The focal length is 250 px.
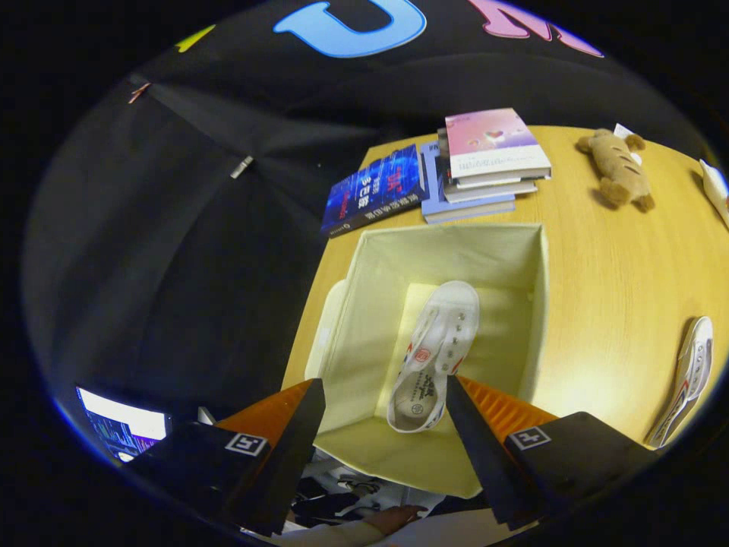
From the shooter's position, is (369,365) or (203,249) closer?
(369,365)

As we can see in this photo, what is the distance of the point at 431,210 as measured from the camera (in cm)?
39.7

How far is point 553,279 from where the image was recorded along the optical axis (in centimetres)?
27.8

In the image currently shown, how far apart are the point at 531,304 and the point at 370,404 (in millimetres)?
278

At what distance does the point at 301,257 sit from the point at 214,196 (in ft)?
1.361

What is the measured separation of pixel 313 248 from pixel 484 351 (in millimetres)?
761

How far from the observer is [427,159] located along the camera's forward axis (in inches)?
18.46

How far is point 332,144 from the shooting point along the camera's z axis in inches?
28.05

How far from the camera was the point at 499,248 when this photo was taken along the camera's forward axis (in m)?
0.215

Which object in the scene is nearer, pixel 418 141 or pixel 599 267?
pixel 599 267

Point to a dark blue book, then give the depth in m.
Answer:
[376, 190], 0.467 m

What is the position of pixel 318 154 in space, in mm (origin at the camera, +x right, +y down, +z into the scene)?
(-166, -468, 758)

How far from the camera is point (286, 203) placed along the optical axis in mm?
850

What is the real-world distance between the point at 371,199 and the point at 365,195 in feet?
0.090

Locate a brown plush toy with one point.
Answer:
(619,171)

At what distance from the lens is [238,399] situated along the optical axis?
2.350 feet

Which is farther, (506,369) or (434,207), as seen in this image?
(434,207)

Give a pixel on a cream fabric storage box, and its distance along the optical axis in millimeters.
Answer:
(380, 266), 300 millimeters

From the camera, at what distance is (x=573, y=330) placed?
235 millimetres

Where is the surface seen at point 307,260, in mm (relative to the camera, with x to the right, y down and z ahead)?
(-214, -58, 911)
